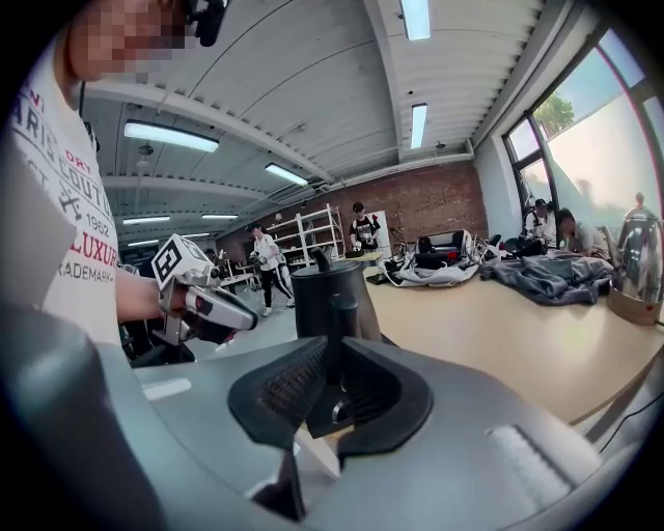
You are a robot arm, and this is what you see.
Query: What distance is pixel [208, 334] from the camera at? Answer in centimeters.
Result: approximately 19.1 cm
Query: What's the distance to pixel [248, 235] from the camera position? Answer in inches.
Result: approximately 185.8 in
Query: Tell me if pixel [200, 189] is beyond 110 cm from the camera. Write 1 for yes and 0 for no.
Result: 1
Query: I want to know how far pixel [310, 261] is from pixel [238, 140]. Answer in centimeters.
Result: approximately 328.9 cm
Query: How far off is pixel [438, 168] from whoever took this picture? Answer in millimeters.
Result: approximately 3001 mm
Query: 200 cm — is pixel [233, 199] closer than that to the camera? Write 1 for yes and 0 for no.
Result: 0
